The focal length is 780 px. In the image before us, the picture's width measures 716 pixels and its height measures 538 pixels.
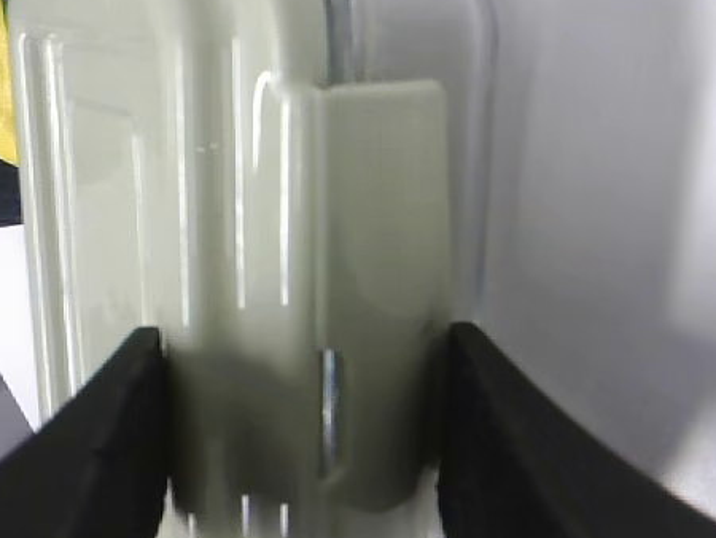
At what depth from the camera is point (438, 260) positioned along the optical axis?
0.330ft

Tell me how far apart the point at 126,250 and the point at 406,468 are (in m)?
0.05

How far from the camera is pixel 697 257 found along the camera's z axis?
122mm

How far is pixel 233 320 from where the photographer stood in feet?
0.33

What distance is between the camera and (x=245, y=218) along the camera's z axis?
0.313 ft

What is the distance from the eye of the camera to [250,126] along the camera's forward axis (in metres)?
0.09

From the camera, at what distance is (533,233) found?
0.474 feet

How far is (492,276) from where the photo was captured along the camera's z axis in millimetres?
154

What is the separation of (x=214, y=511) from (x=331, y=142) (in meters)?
0.06

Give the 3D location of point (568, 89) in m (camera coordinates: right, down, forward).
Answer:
(0.036, -0.030, 0.134)

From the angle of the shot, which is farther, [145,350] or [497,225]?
[497,225]

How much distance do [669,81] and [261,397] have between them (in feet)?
0.25

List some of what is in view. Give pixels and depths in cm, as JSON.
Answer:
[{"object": "lunch box", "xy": [228, 180], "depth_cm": 9.7}]

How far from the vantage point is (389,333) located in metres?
0.10

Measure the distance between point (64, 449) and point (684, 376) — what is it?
0.09 metres

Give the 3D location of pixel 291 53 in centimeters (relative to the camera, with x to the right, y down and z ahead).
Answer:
(-0.7, -2.5, 8.7)
